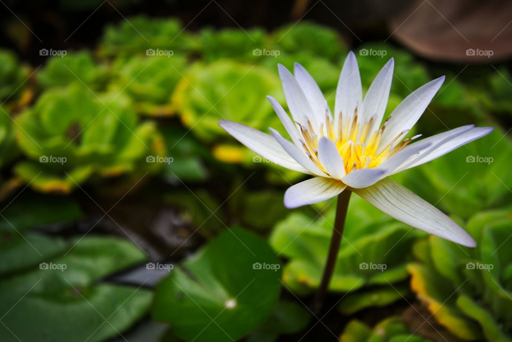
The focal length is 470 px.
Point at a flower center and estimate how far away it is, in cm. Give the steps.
Position in the image: (352, 142)
Endpoints: (301, 139), (416, 137)
Size in pixels = sqrt((416 - 301)^2 + (139 - 137)^2) = 115 px
Physical size: about 4.6 cm
Distance = focal length * physical size / size in pixels = 470 * 4.6 / 115 = 18.8 cm
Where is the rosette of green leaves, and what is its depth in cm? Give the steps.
Position in the image: (355, 256)
Endpoints: (271, 243), (406, 263)
Size in pixels = sqrt((406 - 271)^2 + (263 - 243)^2) = 136 px
Physical size: about 6.5 cm
Distance = focal length * physical size / size in pixels = 470 * 6.5 / 136 = 22.5 cm
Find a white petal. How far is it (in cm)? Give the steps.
Position in the image: (413, 211)
Endpoints: (354, 189), (475, 243)
Size in pixels = sqrt((475 - 354)^2 + (243 - 189)^2) = 133 px
Physical size: about 4.6 cm
Distance = focal length * physical size / size in pixels = 470 * 4.6 / 133 = 16.3 cm
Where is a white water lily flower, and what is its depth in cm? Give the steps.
Position in the image: (358, 144)
Endpoints: (221, 121), (475, 242)
Size in pixels = sqrt((475 - 221)^2 + (242 - 121)^2) = 281 px
Physical size: about 10.8 cm
Distance = focal length * physical size / size in pixels = 470 * 10.8 / 281 = 18.1 cm
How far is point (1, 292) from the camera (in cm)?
23.6
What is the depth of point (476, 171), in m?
0.262
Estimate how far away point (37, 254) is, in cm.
25.9
